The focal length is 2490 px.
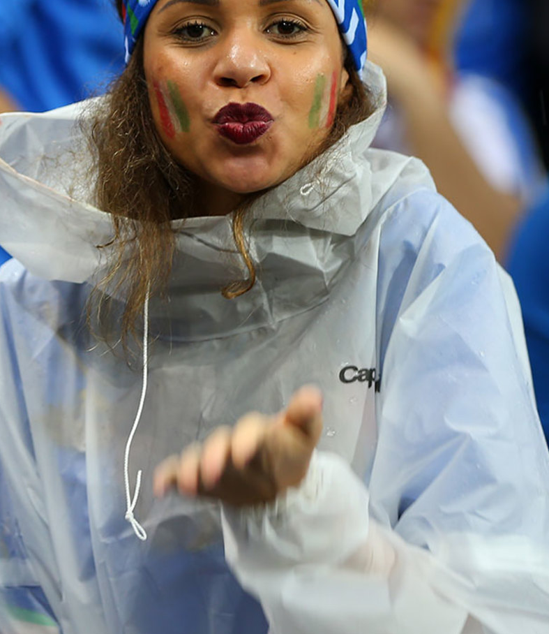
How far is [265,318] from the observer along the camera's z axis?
3018 millimetres

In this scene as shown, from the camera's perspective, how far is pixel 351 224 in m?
2.92

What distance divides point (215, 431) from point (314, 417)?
78 centimetres

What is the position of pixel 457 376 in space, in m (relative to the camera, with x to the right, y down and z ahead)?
(0.20, 0.06, 2.70)

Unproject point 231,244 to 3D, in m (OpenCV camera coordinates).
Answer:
(-0.05, -0.08, 2.90)

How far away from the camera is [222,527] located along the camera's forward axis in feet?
9.76

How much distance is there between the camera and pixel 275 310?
9.87 ft

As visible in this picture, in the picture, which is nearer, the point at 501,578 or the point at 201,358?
the point at 501,578

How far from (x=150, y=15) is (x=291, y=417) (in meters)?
0.93

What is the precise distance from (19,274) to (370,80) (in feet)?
1.75

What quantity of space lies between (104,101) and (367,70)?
35 centimetres

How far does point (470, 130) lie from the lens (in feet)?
23.9

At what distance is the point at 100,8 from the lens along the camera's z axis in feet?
17.0

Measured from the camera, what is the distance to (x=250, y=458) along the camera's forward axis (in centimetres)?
226

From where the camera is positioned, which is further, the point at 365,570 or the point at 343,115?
the point at 343,115

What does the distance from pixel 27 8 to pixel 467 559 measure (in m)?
2.89

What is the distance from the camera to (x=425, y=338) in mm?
2774

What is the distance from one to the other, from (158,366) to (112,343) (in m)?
0.07

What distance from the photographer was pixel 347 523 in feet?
7.93

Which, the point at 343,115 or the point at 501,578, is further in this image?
the point at 343,115

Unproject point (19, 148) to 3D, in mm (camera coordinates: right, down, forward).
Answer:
(-339, -224, 3299)
